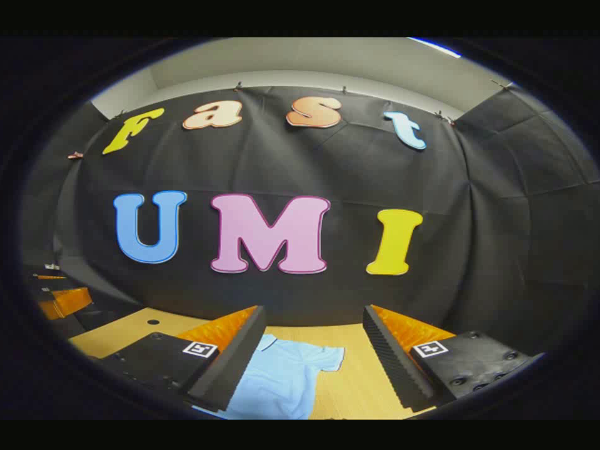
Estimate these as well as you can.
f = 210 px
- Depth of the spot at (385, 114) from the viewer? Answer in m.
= 0.678
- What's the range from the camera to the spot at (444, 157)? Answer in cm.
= 69.9
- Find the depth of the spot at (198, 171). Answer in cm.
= 63.1
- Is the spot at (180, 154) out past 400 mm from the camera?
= yep
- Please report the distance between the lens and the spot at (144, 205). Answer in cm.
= 55.0
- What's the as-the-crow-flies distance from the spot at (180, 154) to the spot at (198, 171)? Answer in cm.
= 11.8
